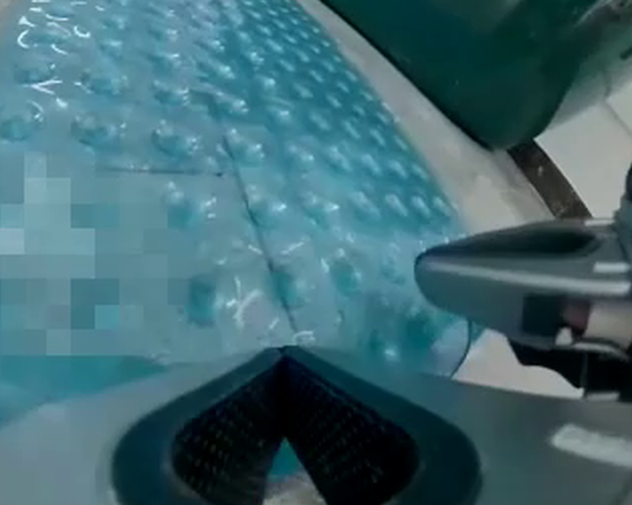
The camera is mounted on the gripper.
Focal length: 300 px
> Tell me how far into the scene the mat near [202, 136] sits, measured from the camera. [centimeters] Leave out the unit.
15.4
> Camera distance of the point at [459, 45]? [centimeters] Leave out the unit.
51.2
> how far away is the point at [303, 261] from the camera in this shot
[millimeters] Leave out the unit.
157
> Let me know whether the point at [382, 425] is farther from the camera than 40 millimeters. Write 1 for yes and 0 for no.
1
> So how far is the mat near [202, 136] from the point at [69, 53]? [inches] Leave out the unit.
4.1
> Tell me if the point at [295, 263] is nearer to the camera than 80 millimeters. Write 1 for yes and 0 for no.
0
